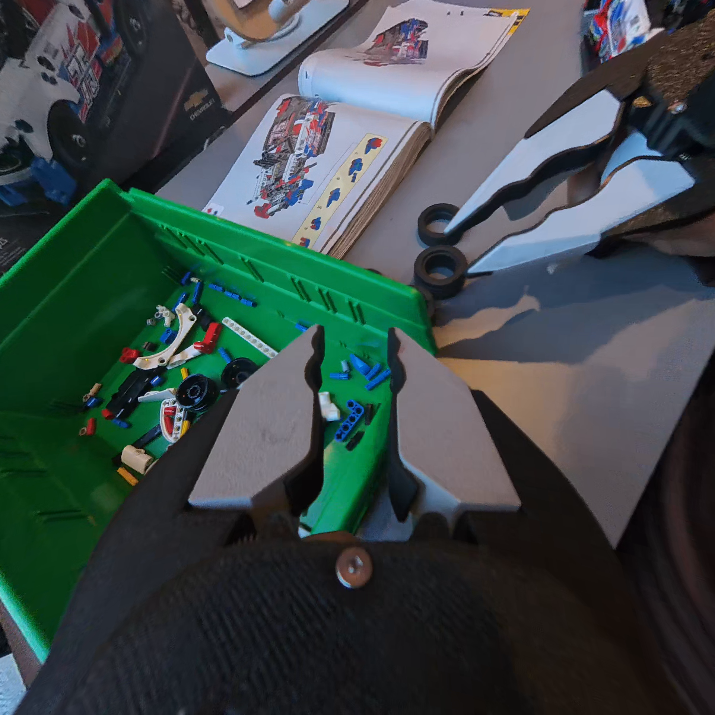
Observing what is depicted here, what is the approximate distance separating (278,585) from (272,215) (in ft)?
1.093

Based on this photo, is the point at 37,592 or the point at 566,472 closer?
the point at 37,592

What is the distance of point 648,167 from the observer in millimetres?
144

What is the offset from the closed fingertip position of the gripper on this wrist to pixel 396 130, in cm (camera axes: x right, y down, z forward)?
(4.0, -21.6, 15.3)

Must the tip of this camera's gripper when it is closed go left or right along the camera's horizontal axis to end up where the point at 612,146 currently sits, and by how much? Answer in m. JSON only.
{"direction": "right", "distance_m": 0.149}

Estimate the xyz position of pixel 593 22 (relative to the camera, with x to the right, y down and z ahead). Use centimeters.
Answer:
(25.7, -36.6, 32.8)

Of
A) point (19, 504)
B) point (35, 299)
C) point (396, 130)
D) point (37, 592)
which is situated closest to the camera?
point (37, 592)

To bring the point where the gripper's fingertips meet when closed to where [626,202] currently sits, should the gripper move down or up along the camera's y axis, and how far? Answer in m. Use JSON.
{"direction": "up", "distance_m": 0.060}

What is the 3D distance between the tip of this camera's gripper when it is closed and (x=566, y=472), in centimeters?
17.0

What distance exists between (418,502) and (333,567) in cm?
2.7

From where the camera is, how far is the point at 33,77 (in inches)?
12.65

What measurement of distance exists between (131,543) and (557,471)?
3.55 inches

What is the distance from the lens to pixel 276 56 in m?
0.472

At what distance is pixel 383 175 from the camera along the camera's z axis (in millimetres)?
293

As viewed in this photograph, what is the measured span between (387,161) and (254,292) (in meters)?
0.183

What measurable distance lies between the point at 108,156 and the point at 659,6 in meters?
0.617

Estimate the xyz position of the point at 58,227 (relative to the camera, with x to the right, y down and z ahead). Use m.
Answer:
(-0.231, -0.100, 0.231)

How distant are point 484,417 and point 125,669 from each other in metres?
0.083

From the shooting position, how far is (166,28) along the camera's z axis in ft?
1.209

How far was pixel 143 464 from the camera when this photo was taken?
0.243m

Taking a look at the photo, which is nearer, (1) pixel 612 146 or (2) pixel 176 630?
(2) pixel 176 630

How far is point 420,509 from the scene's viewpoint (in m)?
0.071

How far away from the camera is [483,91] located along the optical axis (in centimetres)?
35.3

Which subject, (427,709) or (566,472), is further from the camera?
(566,472)

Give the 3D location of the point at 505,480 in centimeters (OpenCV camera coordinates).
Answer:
(3.3, 2.8, 6.8)

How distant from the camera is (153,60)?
1.237 ft

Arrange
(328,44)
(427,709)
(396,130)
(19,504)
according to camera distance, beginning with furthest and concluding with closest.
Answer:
(328,44)
(396,130)
(19,504)
(427,709)
